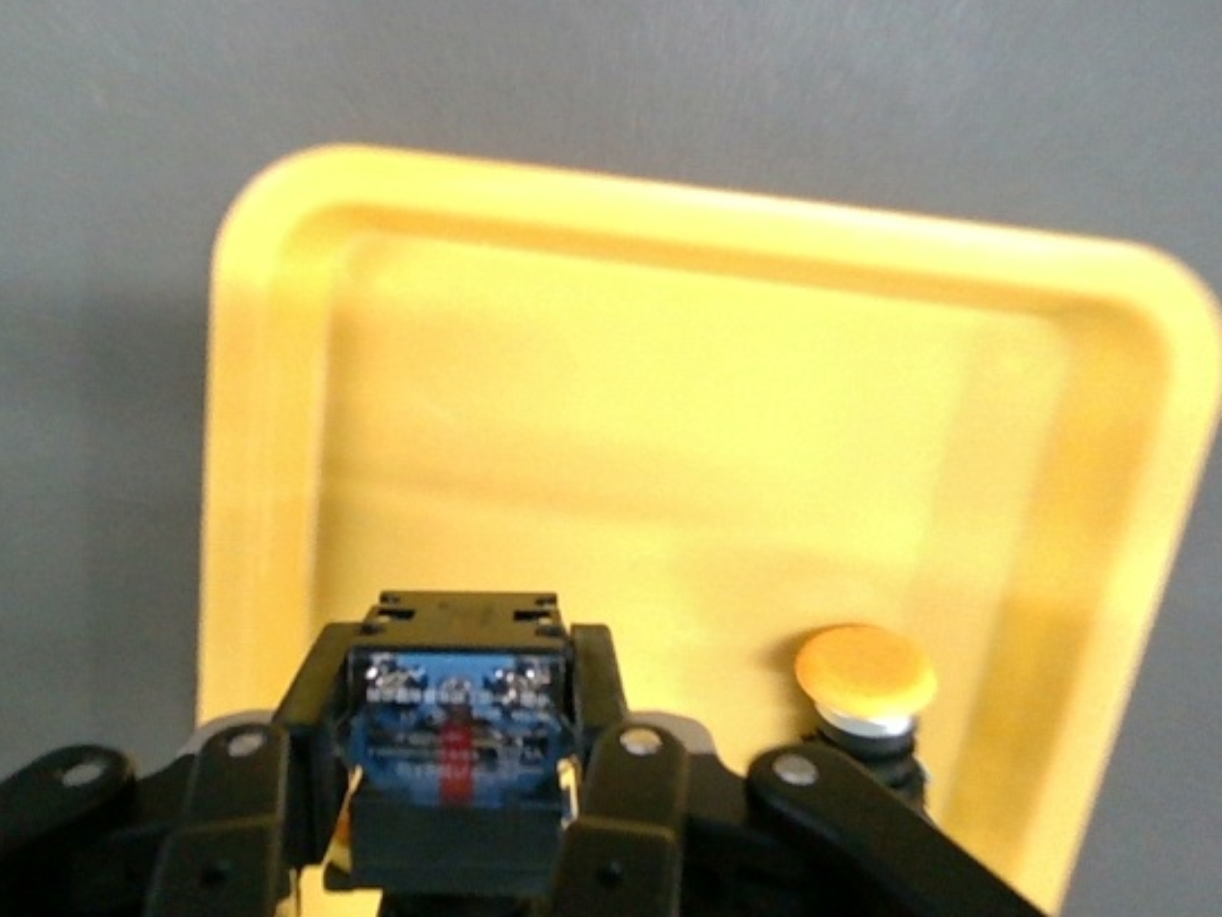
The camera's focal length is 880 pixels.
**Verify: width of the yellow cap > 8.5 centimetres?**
no

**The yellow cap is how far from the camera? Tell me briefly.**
It's 25.3 centimetres away.

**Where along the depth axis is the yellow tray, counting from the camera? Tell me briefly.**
26.3 centimetres from the camera.

